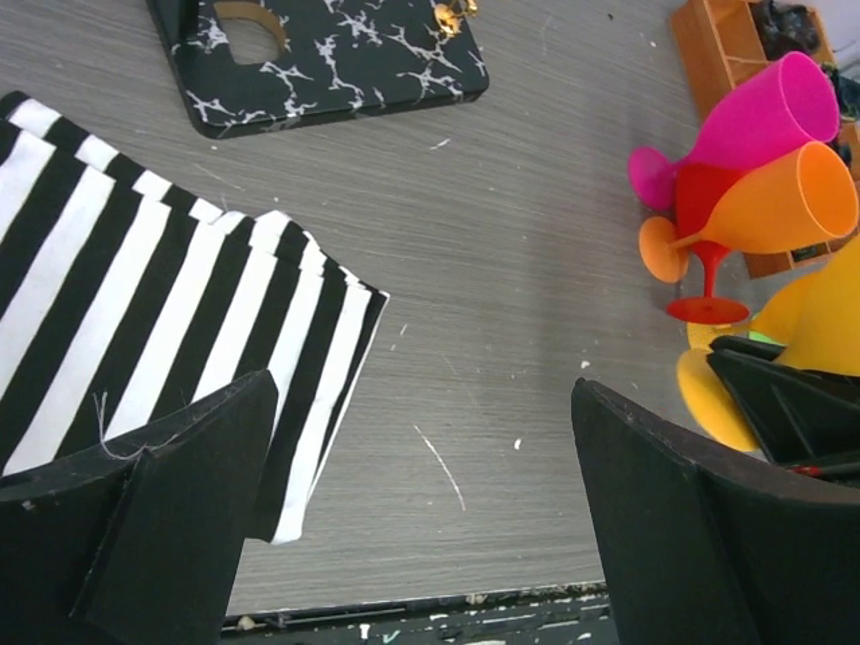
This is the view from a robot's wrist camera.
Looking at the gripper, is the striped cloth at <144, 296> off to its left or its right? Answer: left
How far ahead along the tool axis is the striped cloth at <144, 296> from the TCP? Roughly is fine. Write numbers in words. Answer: fourteen centimetres
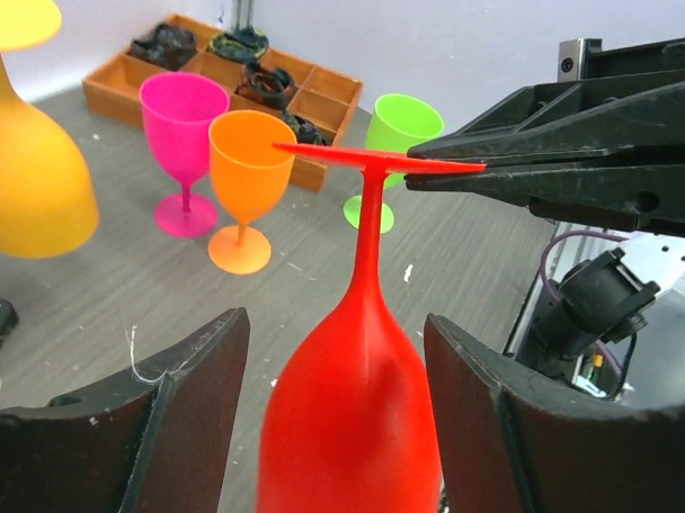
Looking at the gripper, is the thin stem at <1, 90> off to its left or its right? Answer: left
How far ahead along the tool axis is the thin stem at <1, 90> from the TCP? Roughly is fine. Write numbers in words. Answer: seventeen centimetres
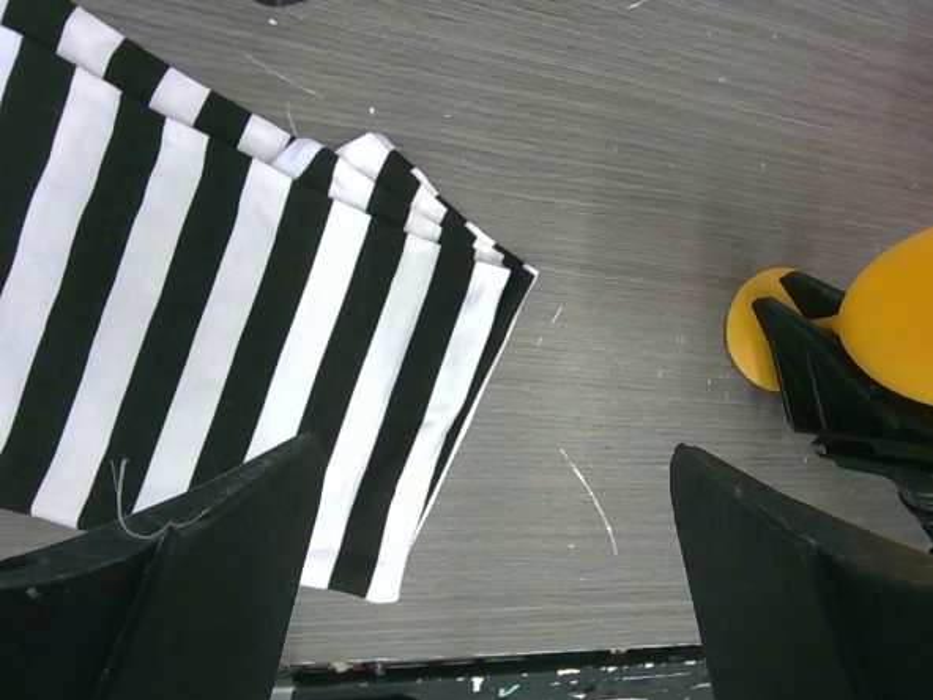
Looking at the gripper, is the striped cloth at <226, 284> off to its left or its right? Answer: left
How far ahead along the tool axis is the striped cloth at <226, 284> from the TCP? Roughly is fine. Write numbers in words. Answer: thirteen centimetres
